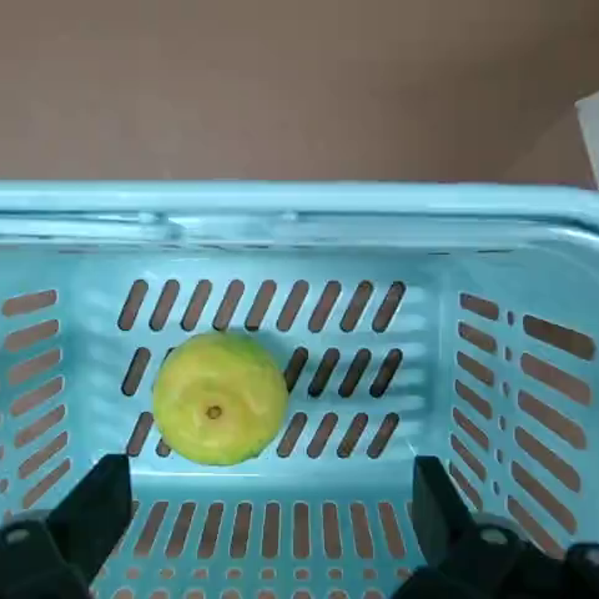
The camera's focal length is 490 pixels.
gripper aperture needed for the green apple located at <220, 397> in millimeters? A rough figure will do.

79mm

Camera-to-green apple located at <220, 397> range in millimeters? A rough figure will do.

275mm

